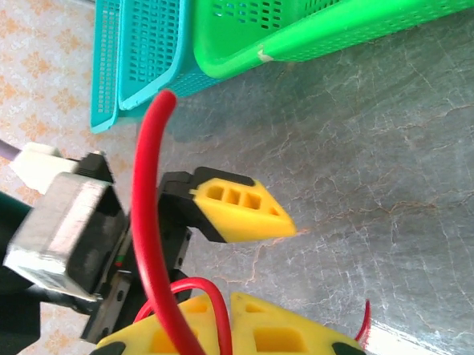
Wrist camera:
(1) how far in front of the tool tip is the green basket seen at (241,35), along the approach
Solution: ~10.0in.
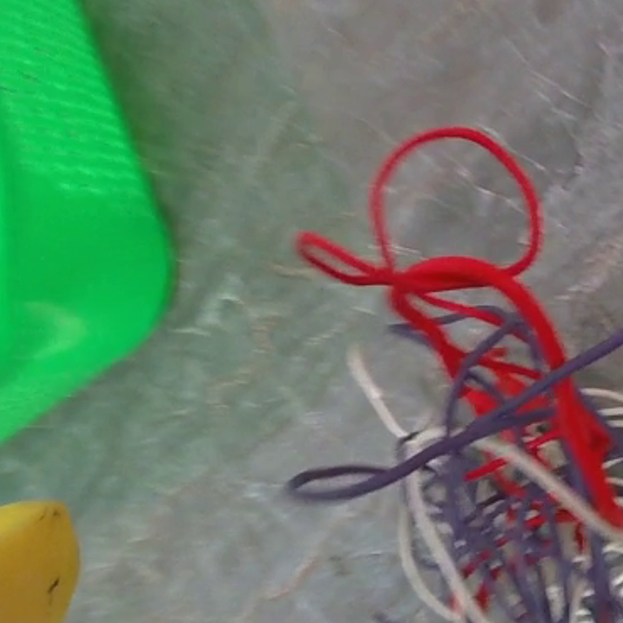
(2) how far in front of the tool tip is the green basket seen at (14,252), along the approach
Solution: ~3.1in.
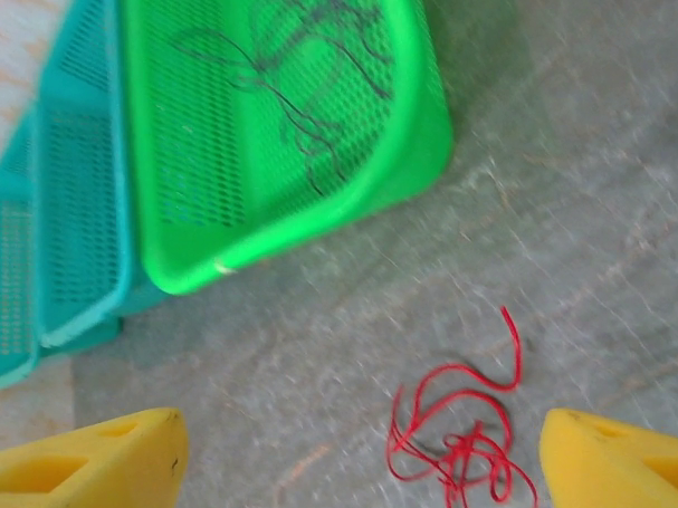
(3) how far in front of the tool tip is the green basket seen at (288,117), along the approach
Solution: ~12.3in.
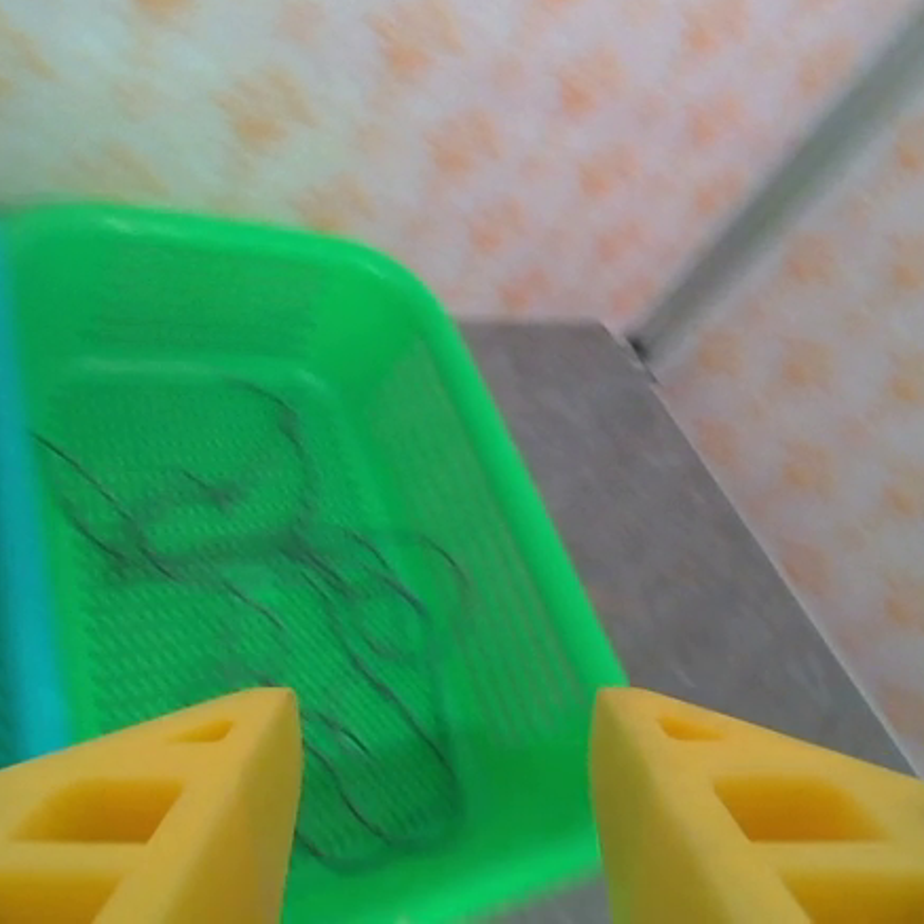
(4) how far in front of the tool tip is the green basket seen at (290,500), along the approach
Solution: ~13.8in.
